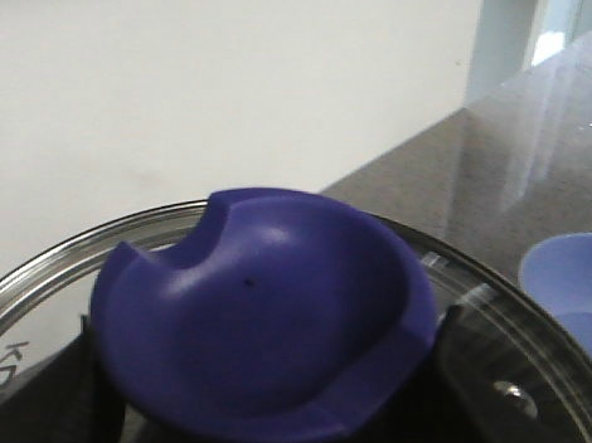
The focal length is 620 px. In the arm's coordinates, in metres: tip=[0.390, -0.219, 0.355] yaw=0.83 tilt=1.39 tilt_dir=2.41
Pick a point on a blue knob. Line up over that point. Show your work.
Blue knob: at (262, 316)
Where the gripper would land: (260, 361)
Gap right in the picture ≈ 0.000 m
Gap up in the picture ≈ 0.010 m
Picture right, in the arm's axes = (cos(yaw), sin(yaw)) = (cos(0.83), sin(0.83)) = (0.675, 0.738)
Picture up, in the arm's axes = (-sin(yaw), cos(yaw)) = (-0.738, 0.675)
Move = gap right * picture right + gap up * picture up = 0.000 * (0.675, 0.738) + 0.010 * (-0.738, 0.675) = (-0.007, 0.007) m
New position = tip + move = (0.390, -0.219) + (-0.007, 0.007) = (0.383, -0.212) m
Length of the move = sqrt((-0.007)^2 + 0.007^2) = 0.010 m
Lined up to begin with (within 0.02 m)? 0.010 < 0.02, so yes
